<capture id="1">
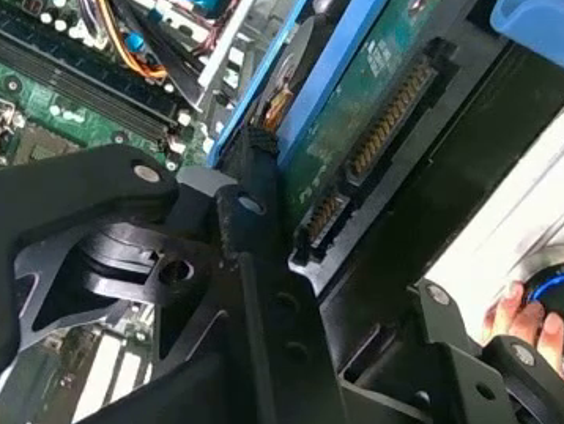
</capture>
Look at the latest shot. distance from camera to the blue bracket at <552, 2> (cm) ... 9.4
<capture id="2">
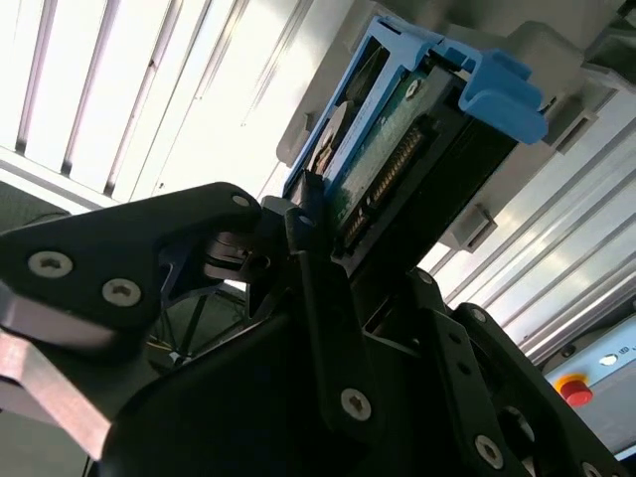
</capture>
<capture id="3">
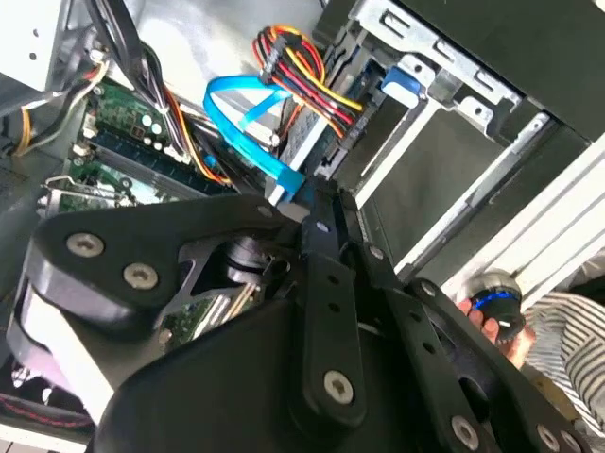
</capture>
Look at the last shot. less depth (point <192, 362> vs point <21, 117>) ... point <192, 362>
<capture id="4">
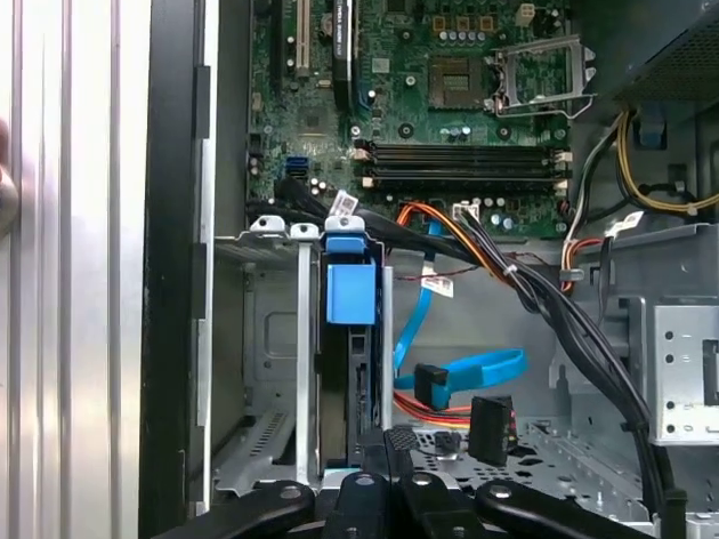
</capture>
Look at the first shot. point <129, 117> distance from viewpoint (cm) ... 40.2
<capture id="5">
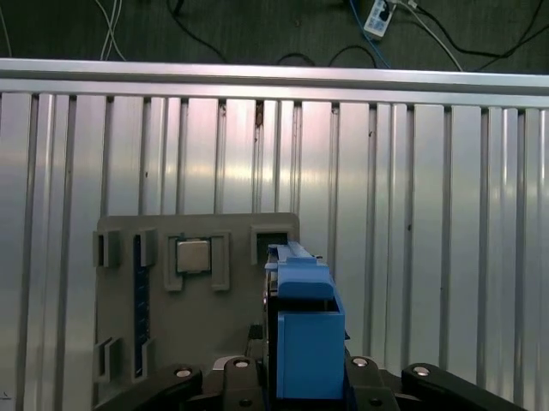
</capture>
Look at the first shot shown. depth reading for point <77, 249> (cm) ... 10.3
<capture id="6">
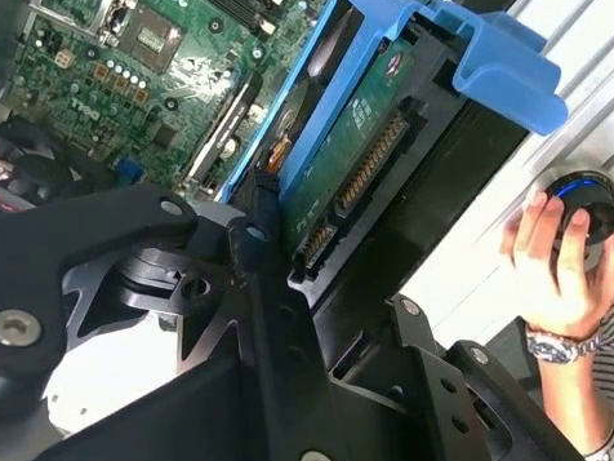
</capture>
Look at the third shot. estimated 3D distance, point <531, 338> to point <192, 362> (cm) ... 48.0
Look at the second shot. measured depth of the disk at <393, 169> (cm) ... 10.8
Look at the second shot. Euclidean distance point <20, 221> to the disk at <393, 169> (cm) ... 163.5
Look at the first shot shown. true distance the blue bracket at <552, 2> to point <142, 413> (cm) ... 8.1
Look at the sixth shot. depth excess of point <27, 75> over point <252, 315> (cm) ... 33.4
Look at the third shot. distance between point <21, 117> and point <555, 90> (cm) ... 38.5
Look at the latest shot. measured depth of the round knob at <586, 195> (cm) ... 44.4
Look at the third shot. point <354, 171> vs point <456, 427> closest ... point <456, 427>
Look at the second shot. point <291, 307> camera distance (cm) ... 8.9
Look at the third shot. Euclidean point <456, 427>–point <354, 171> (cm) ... 14.3
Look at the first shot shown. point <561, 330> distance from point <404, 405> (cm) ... 39.6
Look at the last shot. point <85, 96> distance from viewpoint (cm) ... 42.8
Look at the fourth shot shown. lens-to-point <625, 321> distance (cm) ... 34.6
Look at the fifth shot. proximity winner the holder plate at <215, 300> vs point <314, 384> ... point <314, 384>
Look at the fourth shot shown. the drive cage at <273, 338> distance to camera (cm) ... 35.1
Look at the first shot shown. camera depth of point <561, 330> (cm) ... 44.3
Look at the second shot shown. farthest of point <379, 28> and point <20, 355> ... point <379, 28>
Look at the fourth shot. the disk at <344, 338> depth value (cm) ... 20.3
